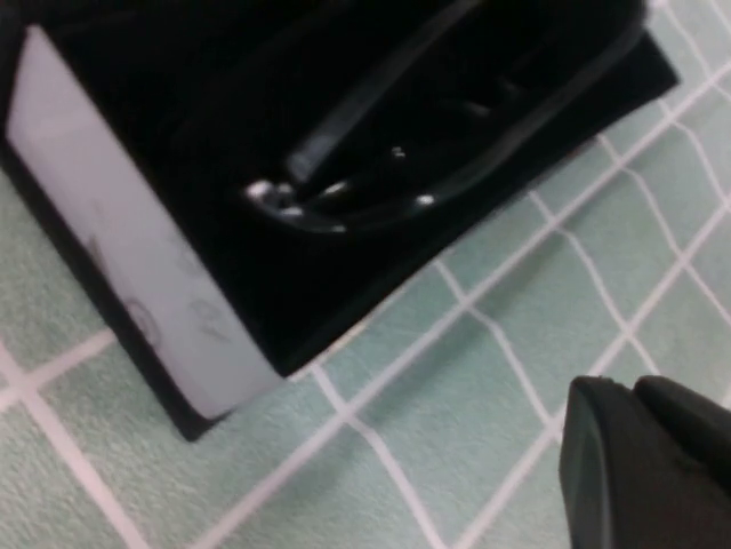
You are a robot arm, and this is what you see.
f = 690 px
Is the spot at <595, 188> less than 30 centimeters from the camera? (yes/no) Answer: yes
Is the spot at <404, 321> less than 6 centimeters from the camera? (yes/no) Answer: no
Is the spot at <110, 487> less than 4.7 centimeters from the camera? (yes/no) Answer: no
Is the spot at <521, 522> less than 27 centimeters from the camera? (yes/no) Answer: yes
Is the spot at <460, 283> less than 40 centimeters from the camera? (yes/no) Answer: yes
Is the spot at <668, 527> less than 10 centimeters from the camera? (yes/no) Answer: yes
